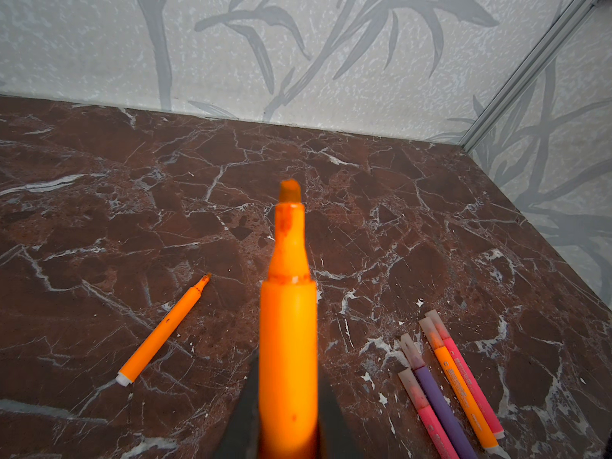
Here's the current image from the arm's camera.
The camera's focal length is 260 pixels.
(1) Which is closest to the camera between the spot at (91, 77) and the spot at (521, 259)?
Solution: the spot at (91, 77)
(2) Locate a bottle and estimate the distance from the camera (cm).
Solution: not in this picture
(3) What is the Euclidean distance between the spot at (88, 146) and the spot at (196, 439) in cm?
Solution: approx. 39.6 cm
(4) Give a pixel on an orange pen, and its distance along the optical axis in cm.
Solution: (287, 317), 6.2 cm
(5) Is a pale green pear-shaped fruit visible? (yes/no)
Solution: no
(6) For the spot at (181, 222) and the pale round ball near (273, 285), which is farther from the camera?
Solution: not in this picture
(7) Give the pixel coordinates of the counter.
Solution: (41, 199)
